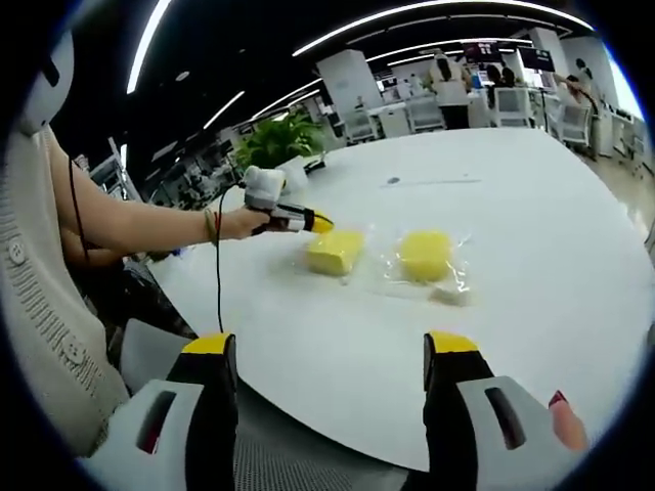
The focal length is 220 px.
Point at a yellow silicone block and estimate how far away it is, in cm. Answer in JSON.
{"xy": [333, 253], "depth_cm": 36.1}
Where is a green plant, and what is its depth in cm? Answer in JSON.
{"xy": [276, 142], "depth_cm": 73.1}
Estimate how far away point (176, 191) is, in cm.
469.1
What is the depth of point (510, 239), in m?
0.264
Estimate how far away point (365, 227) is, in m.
0.461
